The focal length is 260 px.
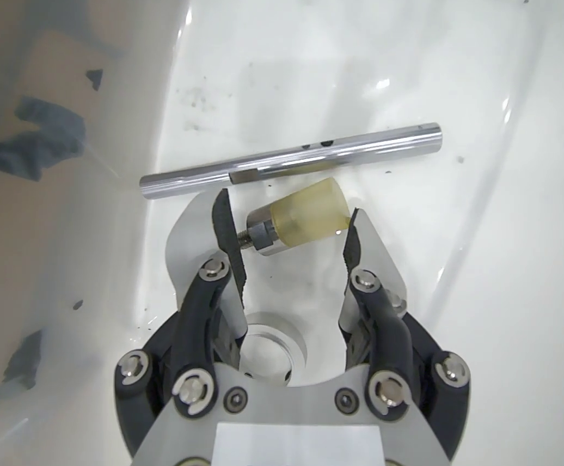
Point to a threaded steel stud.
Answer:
(245,238)

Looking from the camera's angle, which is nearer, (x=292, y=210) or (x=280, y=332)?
(x=292, y=210)

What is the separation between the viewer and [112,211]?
0.463 feet

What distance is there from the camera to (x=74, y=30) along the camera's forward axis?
89mm

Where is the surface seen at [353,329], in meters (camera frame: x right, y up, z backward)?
(0.024, -0.033, -0.091)

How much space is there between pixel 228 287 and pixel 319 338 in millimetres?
90

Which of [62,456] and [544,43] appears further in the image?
[62,456]

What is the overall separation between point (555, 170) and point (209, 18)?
0.192 m

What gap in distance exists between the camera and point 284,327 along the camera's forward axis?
0.505 ft

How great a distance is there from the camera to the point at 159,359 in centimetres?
7.7

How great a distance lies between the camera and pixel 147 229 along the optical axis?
0.158 metres

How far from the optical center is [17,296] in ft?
0.338

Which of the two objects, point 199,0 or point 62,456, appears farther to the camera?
point 62,456

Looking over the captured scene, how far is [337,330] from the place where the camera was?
15.3 centimetres

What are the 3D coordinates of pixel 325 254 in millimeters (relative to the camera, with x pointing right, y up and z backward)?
(24, -12, -144)

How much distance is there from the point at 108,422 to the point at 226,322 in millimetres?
192

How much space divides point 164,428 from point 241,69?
0.482 feet

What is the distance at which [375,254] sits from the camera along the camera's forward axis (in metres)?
0.100
